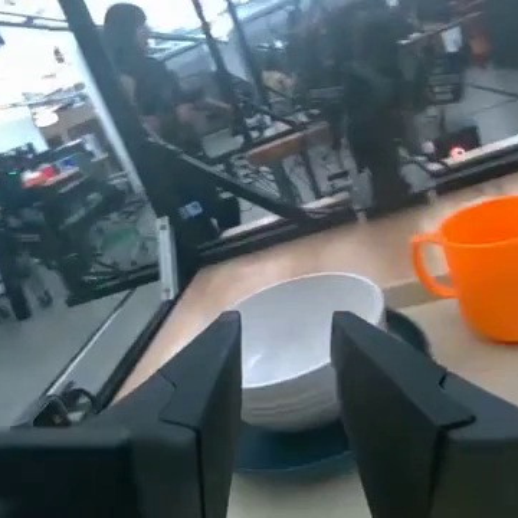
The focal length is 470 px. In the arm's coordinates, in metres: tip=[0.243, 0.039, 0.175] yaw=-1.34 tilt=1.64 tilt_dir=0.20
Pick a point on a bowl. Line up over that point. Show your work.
Bowl: at (295, 346)
Spot straight below the gripper: below the picture
Error right in the picture ≈ -0.023 m
Error up in the picture ≈ 0.264 m
Picture right, in the arm's axes = (cos(yaw), sin(yaw)) = (cos(-1.34), sin(-1.34)) = (0.229, -0.973)
Picture up, in the arm's axes = (-sin(yaw), cos(yaw)) = (0.973, 0.229)
Move = error right × picture right + error up × picture up = -0.023 × (0.229, -0.973) + 0.264 × (0.973, 0.229) = (0.252, 0.083) m
Target = tip + move = (0.243, 0.039) + (0.252, 0.083) = (0.495, 0.122) m
Length of the move = √(0.252² + 0.083²) = 0.265 m
Lined up before moving (within 0.02 m)? 0.265 ≥ 0.02, so no
